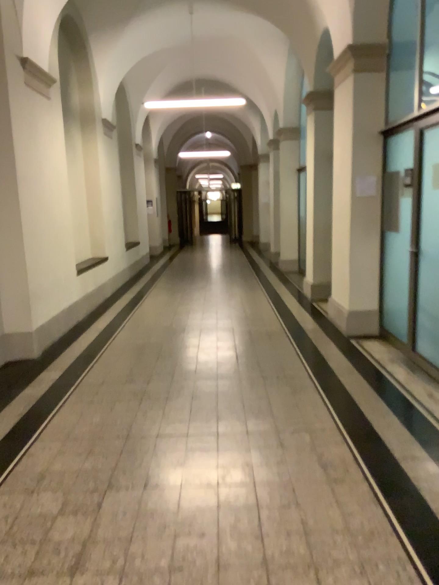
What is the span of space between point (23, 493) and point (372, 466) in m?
1.91

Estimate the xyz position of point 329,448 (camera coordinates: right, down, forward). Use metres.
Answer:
(0.67, 0.98, 2.93)

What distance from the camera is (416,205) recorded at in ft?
14.1

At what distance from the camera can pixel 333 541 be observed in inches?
83.9

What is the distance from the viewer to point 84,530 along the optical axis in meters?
2.27

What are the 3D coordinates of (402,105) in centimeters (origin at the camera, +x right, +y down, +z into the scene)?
(168, -165, 441)

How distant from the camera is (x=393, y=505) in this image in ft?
7.79

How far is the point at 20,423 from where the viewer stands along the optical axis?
3432mm

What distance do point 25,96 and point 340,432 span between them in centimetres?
431

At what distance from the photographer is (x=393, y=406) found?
136 inches

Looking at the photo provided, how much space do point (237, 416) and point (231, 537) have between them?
1244 mm

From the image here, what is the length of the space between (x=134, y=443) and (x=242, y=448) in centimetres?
68

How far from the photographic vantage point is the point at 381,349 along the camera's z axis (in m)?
4.82

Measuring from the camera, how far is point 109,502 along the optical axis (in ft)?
8.09

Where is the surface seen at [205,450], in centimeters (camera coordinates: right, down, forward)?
(-8, 100, 295)

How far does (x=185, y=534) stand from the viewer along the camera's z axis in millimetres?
2209

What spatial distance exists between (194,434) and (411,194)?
2.86 m
